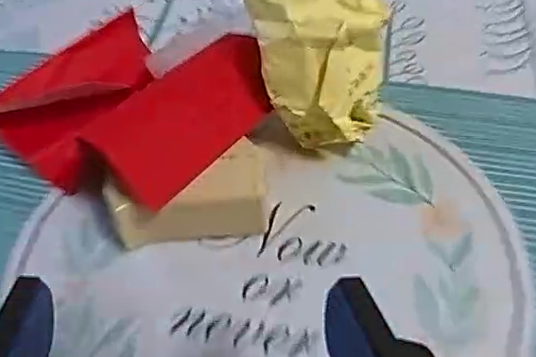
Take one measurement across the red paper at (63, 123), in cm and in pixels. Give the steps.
True span ≈ 7.3 cm
Edges: (17, 154), (146, 68)
Apparent span = sqrt((146 - 17)^2 + (154 - 68)^2) = 155 px
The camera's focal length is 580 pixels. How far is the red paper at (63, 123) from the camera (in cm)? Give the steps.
Distance from the camera = focal length * true span / apparent span = 580 * 7.3 / 155 = 27.3 cm
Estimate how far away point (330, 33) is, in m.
0.208
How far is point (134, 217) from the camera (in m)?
0.213
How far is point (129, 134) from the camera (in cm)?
20.2
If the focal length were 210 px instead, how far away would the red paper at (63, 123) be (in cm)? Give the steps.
Distance from the camera = focal length * true span / apparent span = 210 * 7.3 / 155 = 9.9 cm
